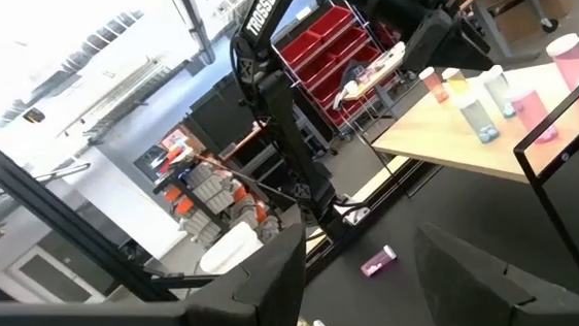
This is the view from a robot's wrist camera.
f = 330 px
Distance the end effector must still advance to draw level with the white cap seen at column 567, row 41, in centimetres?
26 centimetres
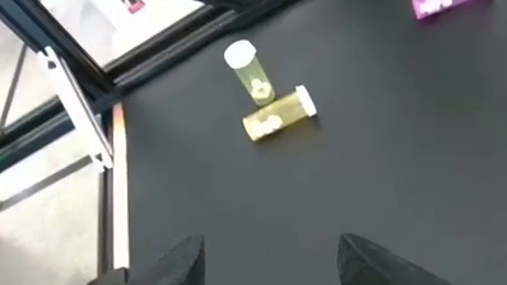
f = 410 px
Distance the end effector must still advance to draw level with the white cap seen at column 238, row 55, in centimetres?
29 centimetres
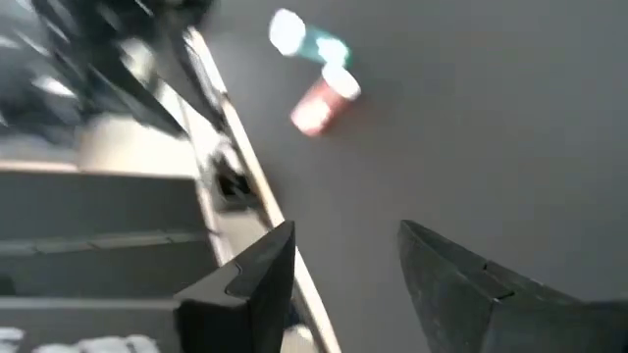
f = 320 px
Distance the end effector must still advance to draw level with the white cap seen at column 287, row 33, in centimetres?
17 centimetres
